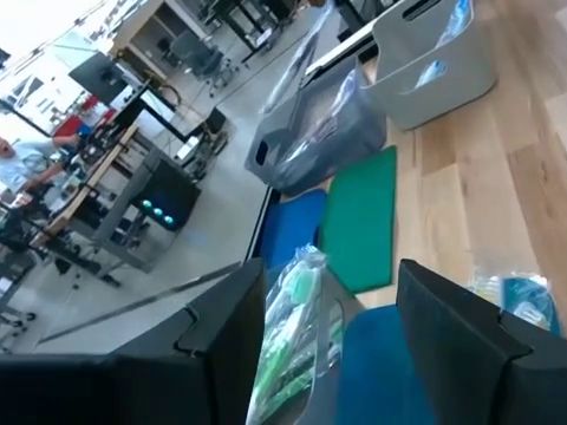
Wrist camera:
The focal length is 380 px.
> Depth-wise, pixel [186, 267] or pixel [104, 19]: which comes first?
pixel [186, 267]
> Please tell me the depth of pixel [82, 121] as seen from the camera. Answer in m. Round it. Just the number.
4.0
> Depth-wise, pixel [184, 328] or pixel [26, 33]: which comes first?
pixel [184, 328]
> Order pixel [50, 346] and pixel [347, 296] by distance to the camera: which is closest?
pixel [347, 296]
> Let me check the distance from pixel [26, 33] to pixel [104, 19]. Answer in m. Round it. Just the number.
0.9
